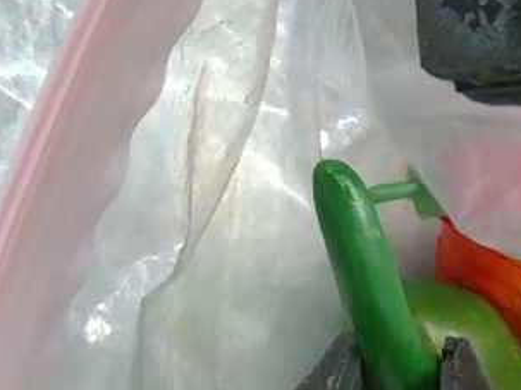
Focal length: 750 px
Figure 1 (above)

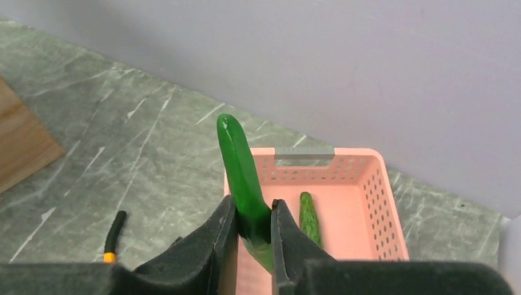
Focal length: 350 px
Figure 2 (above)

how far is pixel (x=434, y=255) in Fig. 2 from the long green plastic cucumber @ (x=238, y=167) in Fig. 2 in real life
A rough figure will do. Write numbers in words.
Forty-six centimetres.
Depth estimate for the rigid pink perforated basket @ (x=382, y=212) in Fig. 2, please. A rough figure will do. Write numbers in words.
Forty-four centimetres.
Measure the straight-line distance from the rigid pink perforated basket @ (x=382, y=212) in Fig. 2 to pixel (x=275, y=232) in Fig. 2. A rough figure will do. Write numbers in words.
Thirty-eight centimetres.
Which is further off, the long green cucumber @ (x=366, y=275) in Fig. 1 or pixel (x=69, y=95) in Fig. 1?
Pixel (x=69, y=95) in Fig. 1.
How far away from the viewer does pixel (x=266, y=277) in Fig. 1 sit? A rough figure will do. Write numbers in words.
Twenty-seven centimetres.
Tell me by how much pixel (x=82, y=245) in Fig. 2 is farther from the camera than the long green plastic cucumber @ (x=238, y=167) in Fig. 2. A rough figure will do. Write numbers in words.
Thirty-four centimetres.
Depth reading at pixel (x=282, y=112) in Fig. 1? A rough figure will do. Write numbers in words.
Twenty-nine centimetres.
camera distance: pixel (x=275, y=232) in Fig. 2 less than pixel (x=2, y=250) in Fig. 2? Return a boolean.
True
